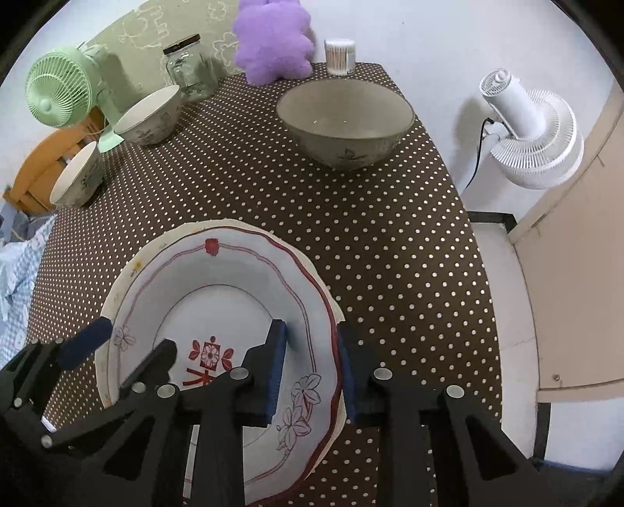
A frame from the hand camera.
(1) Which of the red-trimmed plate near <218, 289> and the spot at <199, 143> is at the front, depth-wise?
Solution: The red-trimmed plate near <218, 289> is nearer the lens.
(2) Out of the spot at <395, 114> and the spot at <195, 165>, which is closer in?
Solution: Looks like the spot at <395, 114>.
(3) Which object has the greater depth, the spot at <261, 99> or the spot at <208, 359>?
Solution: The spot at <261, 99> is further away.
(4) How far back from the lens is the spot at <362, 118>? A rough figure will do.
Solution: About 215 mm from the camera.
(5) how far the spot at <199, 143> from the red-trimmed plate near <218, 289>
A rough figure will do.
Solution: I get 246 mm.
(6) depth of the spot at <293, 312>
A rough figure will do.
Solution: Around 119 mm.
